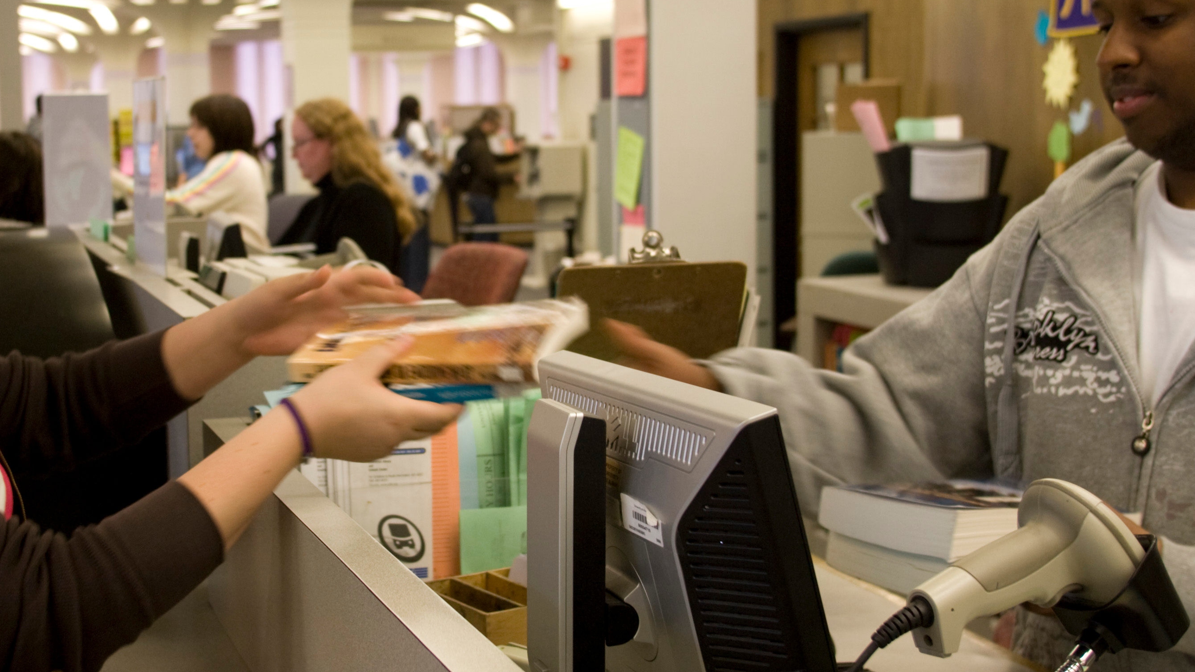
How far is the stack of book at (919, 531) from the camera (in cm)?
163.6
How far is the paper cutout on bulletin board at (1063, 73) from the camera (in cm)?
561.3
